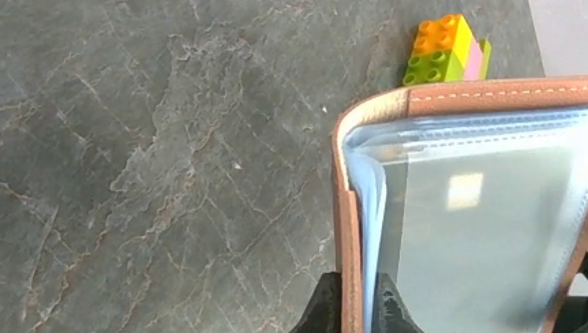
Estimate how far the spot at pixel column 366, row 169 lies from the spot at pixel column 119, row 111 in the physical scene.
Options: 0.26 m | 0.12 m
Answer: 0.12 m
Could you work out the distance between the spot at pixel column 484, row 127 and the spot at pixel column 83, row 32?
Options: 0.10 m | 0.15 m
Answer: 0.15 m
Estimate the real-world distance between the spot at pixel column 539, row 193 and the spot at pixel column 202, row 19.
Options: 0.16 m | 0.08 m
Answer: 0.16 m
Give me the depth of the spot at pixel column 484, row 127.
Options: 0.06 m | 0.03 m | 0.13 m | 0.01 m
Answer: 0.13 m
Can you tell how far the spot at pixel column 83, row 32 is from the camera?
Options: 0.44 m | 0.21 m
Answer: 0.21 m
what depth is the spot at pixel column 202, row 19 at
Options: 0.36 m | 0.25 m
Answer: 0.25 m
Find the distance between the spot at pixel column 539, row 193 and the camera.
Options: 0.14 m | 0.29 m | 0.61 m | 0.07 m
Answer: 0.14 m
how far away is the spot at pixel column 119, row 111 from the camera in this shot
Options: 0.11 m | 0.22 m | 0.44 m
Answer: 0.22 m
